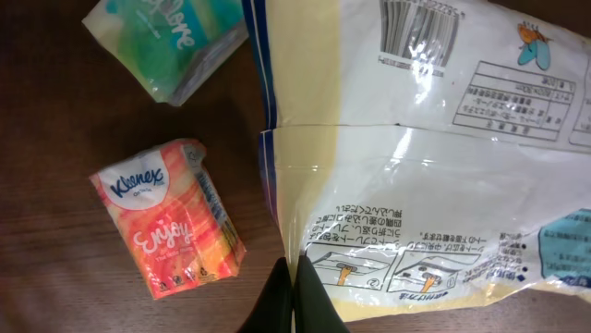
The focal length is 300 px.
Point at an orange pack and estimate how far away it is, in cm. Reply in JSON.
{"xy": [157, 190], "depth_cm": 14.1}
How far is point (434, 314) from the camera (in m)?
0.184
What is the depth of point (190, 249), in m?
0.147
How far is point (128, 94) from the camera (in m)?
0.164
